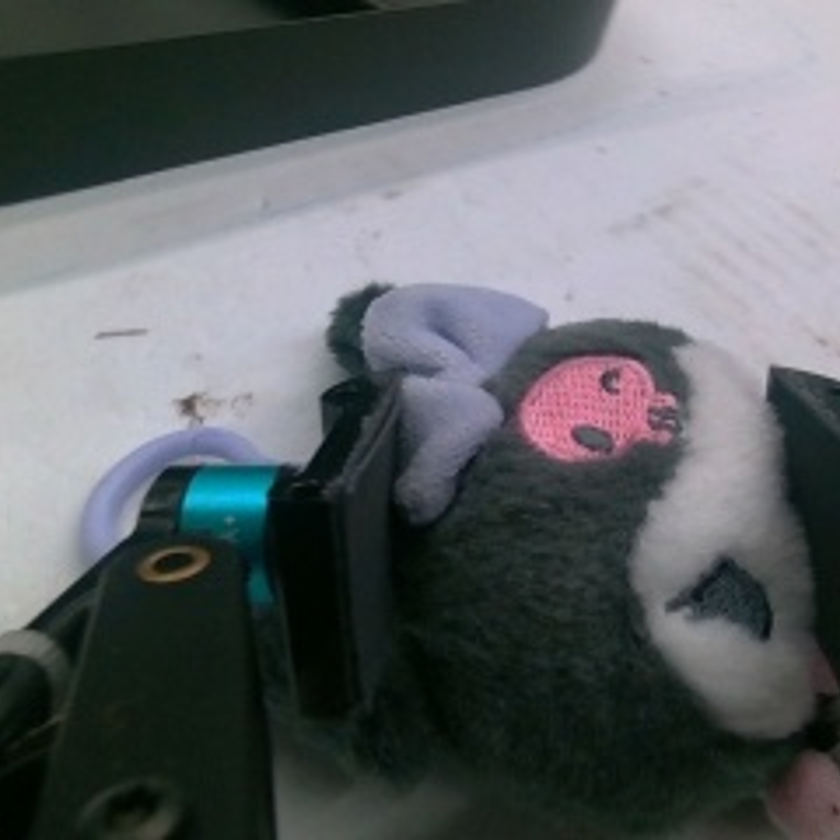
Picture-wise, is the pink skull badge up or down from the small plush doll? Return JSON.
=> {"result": "up"}
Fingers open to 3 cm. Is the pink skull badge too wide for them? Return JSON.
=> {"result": false}
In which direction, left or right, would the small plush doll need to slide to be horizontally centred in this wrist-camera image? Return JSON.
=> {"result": "left"}
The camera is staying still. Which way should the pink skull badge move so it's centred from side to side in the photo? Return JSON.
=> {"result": "left"}
